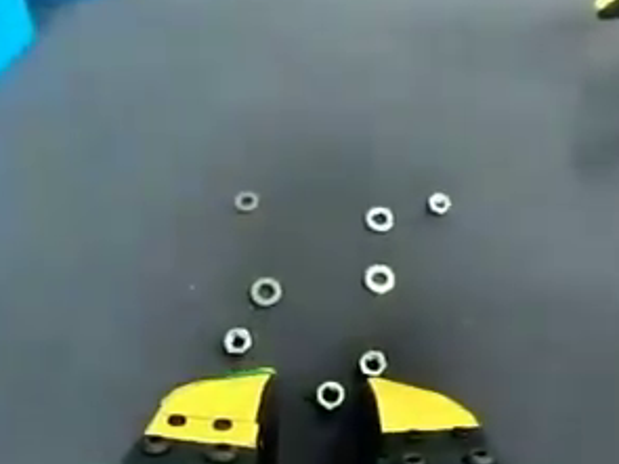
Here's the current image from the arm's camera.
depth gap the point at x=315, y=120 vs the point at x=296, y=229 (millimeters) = 30
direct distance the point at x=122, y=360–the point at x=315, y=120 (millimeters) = 123
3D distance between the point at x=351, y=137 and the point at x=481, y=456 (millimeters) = 138
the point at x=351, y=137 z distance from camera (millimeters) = 182
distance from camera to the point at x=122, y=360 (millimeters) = 130
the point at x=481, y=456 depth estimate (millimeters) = 72
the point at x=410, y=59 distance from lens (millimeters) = 213
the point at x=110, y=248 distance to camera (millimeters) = 152
